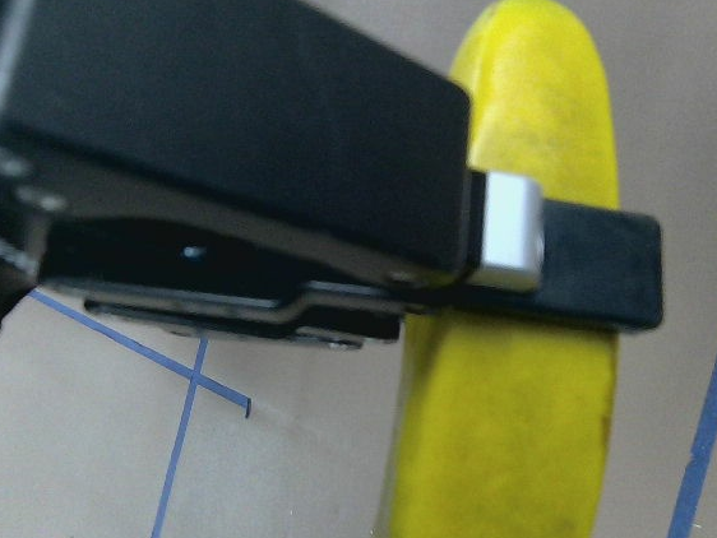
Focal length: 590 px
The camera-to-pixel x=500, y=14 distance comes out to 0.118 m.
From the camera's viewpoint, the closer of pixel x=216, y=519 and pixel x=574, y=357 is pixel x=574, y=357.
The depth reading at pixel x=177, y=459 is 0.552 m.
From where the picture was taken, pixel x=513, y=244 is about 0.084 m away.
